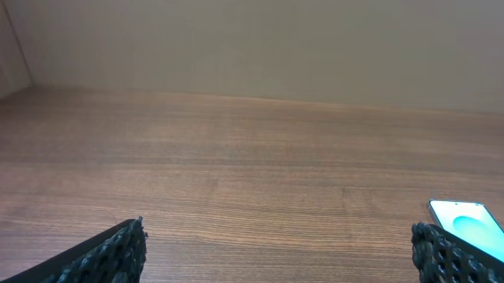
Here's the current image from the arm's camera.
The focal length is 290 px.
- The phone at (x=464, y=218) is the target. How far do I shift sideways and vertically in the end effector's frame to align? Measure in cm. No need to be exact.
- 21 centimetres to the right, 17 centimetres down
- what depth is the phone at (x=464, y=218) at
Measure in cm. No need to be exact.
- about 34 centimetres
